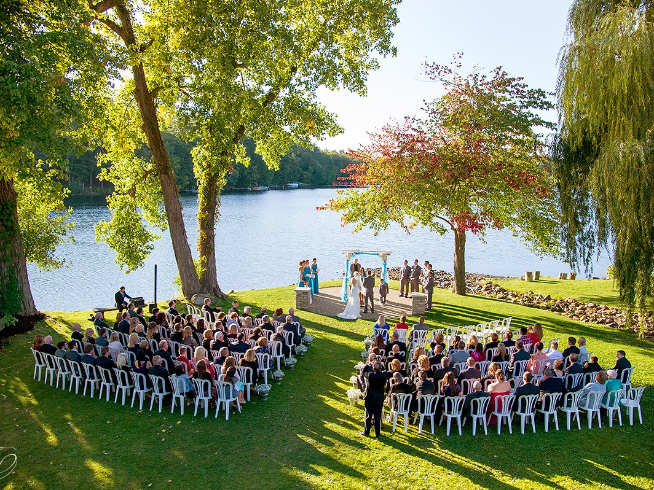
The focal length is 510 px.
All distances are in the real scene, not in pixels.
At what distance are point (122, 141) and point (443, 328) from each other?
46.7ft

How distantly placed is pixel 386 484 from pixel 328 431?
190cm

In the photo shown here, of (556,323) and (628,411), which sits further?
(556,323)

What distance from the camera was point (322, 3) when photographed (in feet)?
62.0

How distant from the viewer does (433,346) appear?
11.5 m

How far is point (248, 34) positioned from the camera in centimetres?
1659

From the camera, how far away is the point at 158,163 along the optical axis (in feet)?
62.7

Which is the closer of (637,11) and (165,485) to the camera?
(165,485)

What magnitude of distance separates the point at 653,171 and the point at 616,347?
613 centimetres

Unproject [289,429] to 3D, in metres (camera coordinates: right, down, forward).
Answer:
(-0.70, 3.43, 9.41)

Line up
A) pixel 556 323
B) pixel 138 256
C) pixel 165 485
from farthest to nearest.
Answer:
pixel 138 256 > pixel 556 323 > pixel 165 485

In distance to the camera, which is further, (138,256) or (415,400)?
(138,256)

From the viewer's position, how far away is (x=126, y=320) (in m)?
13.1

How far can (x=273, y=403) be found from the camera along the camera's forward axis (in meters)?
10.5

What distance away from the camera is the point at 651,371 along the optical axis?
12817 millimetres

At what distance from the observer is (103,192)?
226 feet

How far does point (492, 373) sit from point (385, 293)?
9642 millimetres

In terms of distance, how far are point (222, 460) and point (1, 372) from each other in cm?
717

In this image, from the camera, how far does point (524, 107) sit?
19.3 meters

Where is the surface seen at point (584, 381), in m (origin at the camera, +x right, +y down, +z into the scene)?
(5.26, 2.79, 10.31)

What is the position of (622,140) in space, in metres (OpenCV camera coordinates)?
(6.78, -2.41, 11.60)

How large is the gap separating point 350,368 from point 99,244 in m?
35.2

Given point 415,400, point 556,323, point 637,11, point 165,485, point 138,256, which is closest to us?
point 165,485
